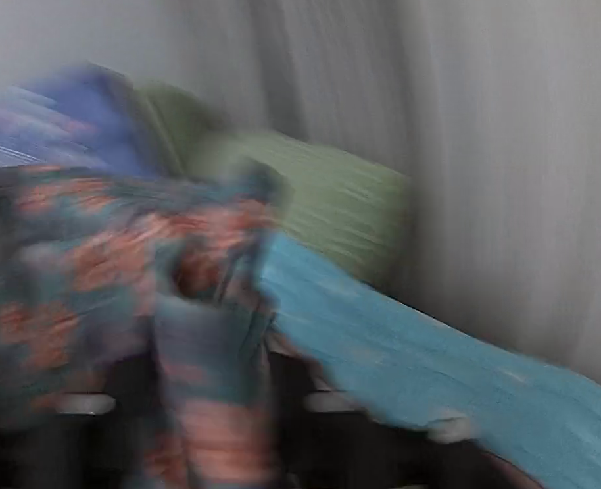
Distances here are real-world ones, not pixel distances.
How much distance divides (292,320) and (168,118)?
810 mm

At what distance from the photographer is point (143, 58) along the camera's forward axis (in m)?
1.150

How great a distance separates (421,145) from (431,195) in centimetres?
9.2

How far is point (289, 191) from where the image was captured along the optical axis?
63.7 centimetres

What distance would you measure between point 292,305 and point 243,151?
42.0cm

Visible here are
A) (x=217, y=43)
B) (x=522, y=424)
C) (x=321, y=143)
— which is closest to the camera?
(x=522, y=424)

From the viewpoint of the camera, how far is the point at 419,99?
24.54 inches

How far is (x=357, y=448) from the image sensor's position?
0.069 m

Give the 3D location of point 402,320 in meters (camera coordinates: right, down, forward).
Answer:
(0.116, 0.084, 0.437)

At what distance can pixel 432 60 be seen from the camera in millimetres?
566

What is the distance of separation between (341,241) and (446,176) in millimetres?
231

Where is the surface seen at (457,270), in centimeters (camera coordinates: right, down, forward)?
(29.6, 4.9, 71.2)

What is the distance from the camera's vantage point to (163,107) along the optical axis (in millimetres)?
1044

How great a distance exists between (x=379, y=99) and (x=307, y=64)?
0.624ft

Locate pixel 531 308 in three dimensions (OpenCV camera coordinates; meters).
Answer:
(0.399, 0.110, 0.601)

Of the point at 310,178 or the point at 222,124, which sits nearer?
the point at 310,178

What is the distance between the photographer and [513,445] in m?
0.262

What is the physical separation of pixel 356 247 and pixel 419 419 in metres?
0.314

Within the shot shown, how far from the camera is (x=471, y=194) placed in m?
0.626

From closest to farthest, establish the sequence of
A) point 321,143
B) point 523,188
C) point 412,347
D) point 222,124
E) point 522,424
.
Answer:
point 522,424 → point 412,347 → point 523,188 → point 321,143 → point 222,124

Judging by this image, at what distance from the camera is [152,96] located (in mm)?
1021

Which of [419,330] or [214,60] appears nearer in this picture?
[419,330]
